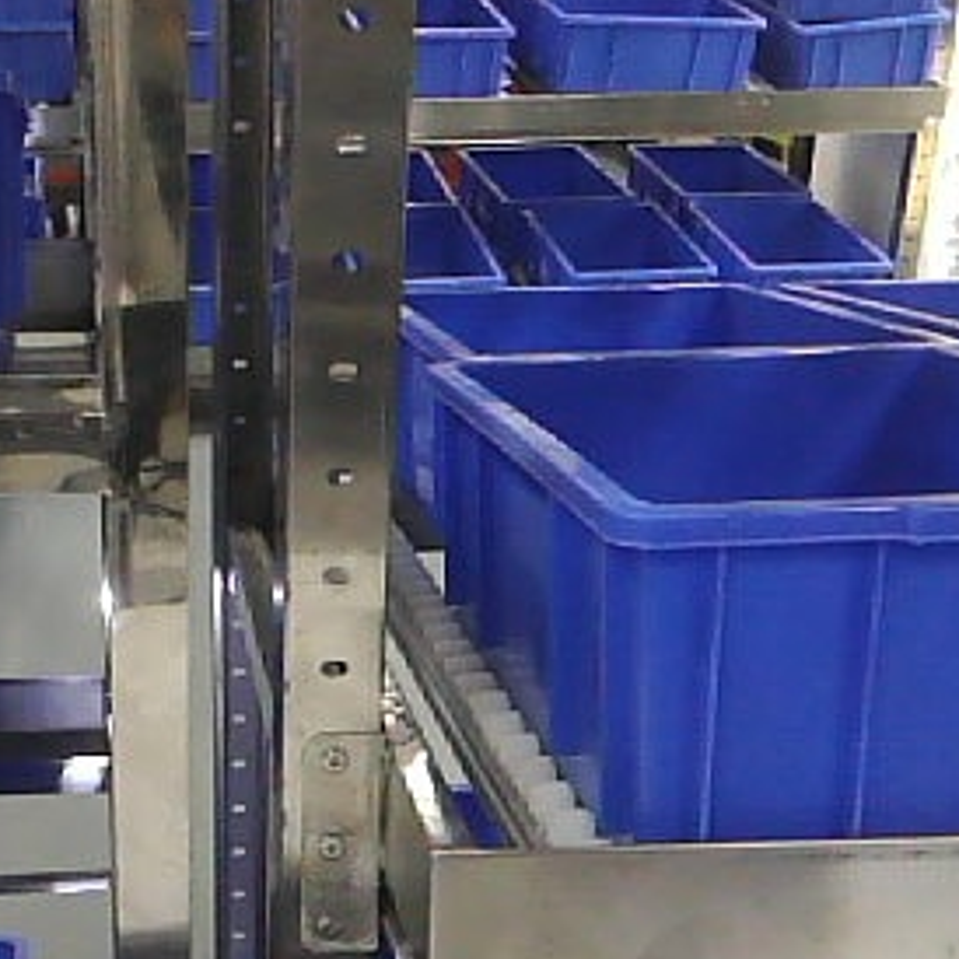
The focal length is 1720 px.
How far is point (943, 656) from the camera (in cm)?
74.1
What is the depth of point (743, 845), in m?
0.75
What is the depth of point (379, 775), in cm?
85.0
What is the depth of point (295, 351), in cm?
76.5
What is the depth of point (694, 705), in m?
0.73
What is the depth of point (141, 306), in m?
0.73
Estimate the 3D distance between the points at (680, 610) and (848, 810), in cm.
12.7
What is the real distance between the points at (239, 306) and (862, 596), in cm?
82.0
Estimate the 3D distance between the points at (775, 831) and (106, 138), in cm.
40.8
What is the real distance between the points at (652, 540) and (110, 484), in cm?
23.6
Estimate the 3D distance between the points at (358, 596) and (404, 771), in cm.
9.0
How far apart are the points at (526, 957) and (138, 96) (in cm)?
39.4
